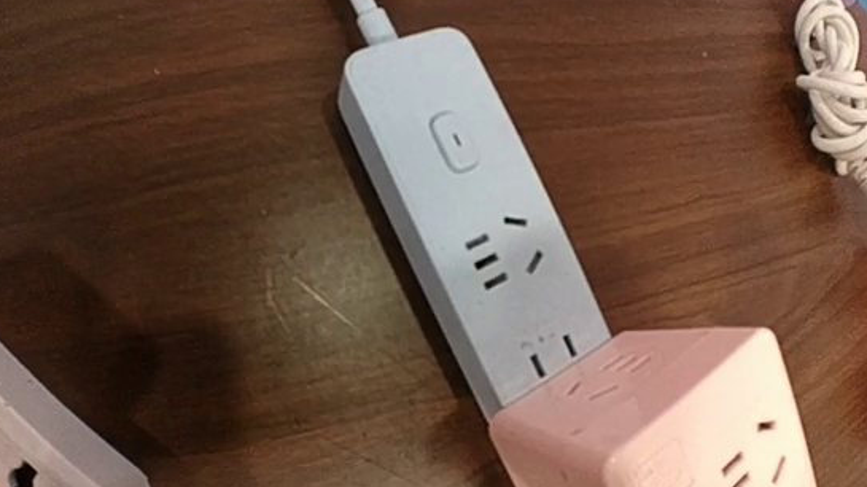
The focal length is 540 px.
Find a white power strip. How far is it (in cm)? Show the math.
Position in the image: (449, 164)
Edges: (403, 244), (538, 179)
Span in the image = sqrt((538 - 403)^2 + (244 - 179)^2) = 150 px
Real span ≈ 4.6 cm
Depth = focal length * real span / span in the image = 540 * 4.6 / 150 = 16.6 cm
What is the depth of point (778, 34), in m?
0.281
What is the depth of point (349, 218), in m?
0.171
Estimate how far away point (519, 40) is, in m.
0.206
